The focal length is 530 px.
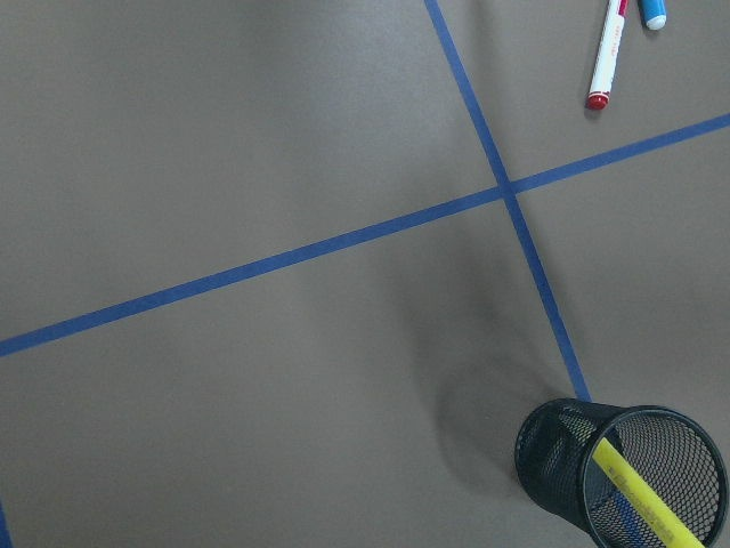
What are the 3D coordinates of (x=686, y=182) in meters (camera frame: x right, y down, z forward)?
(0.261, -0.077, 0.430)

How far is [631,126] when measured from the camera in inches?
16.97

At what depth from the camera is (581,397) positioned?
1.287 feet

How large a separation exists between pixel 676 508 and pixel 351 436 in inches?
8.23

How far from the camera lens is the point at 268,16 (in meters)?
0.404

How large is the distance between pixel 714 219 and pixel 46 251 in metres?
0.506

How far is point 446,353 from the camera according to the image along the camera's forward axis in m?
0.384

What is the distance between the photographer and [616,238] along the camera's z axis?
41.4 centimetres

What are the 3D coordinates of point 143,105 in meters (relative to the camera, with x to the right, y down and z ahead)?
(-0.160, -0.123, 0.382)

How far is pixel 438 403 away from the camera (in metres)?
0.378

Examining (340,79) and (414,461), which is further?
(340,79)

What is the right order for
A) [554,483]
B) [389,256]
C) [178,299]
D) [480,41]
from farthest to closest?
[480,41]
[389,256]
[178,299]
[554,483]

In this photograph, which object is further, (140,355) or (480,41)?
(480,41)

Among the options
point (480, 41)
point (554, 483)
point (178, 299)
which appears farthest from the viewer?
point (480, 41)

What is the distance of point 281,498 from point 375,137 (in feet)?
0.872

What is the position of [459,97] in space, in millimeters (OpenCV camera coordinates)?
(74, -140, 414)

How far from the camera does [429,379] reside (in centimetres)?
37.9

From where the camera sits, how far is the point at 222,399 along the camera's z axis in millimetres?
360

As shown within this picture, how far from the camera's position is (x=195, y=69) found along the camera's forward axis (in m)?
0.390

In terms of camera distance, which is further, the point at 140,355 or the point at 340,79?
the point at 340,79

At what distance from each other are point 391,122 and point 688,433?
28.6 cm

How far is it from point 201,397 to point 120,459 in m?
0.063

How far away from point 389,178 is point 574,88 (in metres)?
0.174
